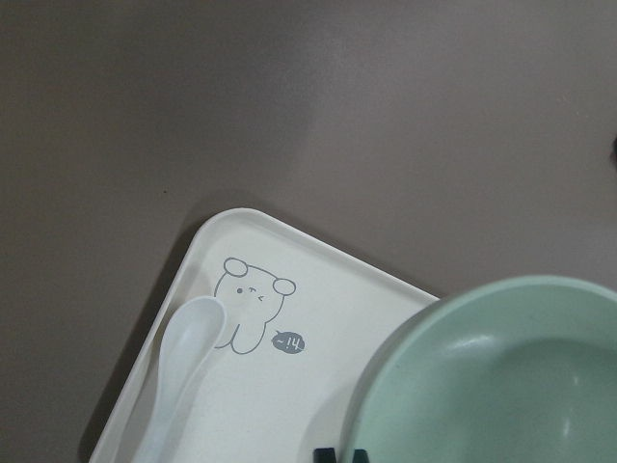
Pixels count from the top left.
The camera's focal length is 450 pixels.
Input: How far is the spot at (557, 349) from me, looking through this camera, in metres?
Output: The spot at (557, 349) sits about 0.200 m away.
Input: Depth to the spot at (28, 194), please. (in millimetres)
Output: Estimated at 248 mm.
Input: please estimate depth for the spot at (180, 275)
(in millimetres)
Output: The depth is 281 mm.
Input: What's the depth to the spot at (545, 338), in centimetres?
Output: Depth: 20.0 cm.
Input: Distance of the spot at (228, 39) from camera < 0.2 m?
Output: No.
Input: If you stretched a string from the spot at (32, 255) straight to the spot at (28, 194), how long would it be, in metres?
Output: 0.035 m or so.
